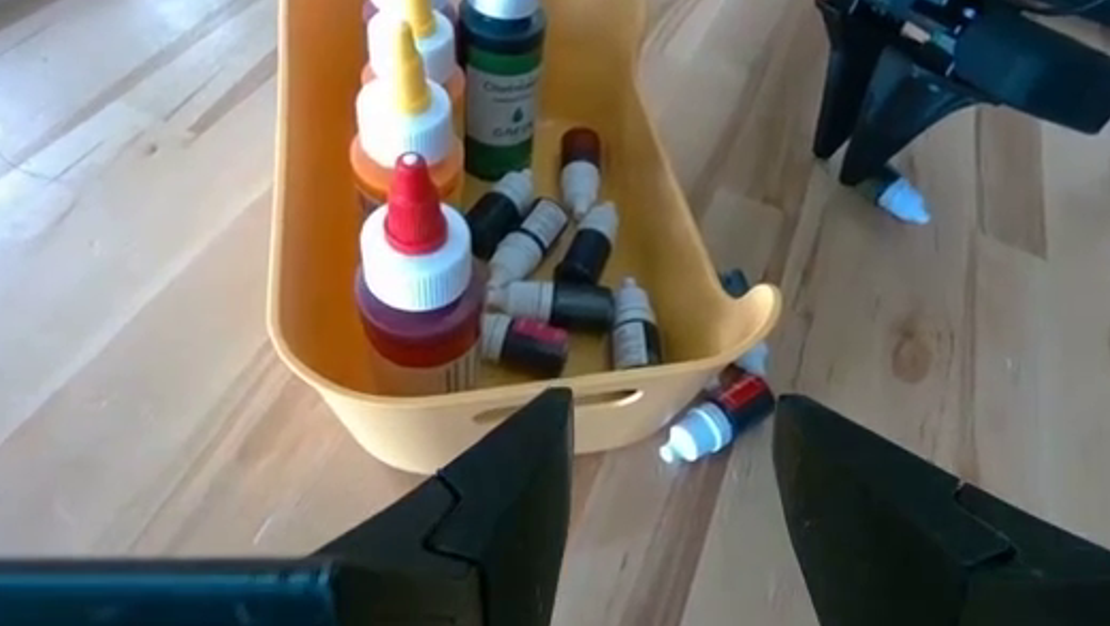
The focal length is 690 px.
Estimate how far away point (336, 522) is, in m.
0.226
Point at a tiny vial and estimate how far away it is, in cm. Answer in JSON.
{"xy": [635, 336], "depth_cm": 26.1}
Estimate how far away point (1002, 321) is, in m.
0.335
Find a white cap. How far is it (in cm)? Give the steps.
Position in the image: (417, 283)
Edge pixels: (361, 258), (470, 258)
Size in the image = 470 − 361 = 109 px
Physical size ≈ 2.7 cm
Distance = focal length × physical size / size in the image = 690 × 2.7 / 109 = 17.1 cm
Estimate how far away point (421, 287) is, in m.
0.175
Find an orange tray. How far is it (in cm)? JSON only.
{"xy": [413, 430], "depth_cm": 18.4}
